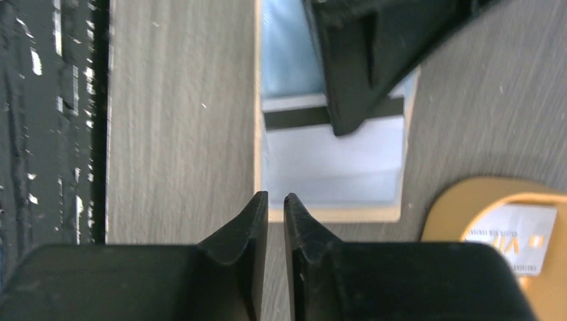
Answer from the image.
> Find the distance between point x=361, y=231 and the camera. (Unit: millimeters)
Its depth is about 216 millimeters.
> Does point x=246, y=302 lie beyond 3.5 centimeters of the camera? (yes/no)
yes
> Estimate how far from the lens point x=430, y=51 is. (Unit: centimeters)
I'd estimate 12.8 centimeters.
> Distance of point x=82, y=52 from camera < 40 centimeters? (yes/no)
yes
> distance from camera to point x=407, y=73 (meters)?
The depth is 0.139 meters.
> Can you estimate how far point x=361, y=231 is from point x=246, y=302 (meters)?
They're about 0.170 meters apart.
